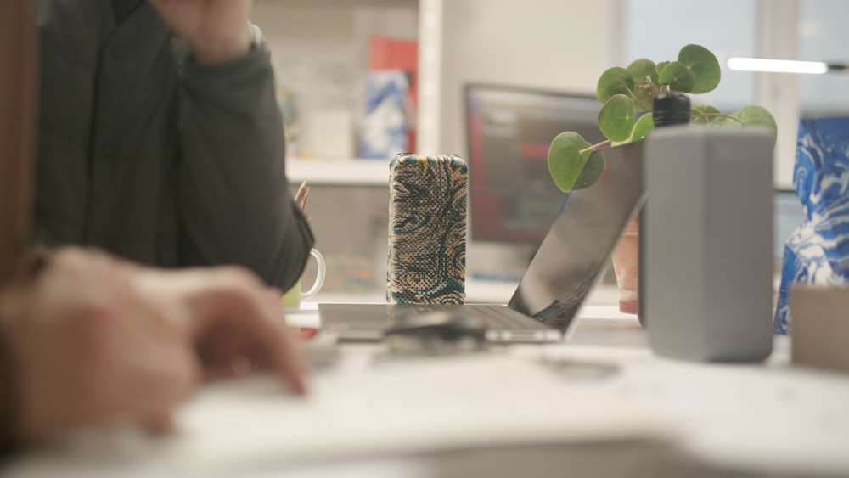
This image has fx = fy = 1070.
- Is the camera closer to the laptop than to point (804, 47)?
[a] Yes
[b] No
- [a]
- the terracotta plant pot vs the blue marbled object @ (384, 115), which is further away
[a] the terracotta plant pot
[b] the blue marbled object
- [b]
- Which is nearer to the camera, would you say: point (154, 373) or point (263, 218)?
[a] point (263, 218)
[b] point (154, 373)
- [b]
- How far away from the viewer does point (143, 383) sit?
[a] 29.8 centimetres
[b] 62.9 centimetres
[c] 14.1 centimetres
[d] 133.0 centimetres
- [b]
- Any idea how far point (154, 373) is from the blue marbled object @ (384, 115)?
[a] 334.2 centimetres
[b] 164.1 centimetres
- [b]
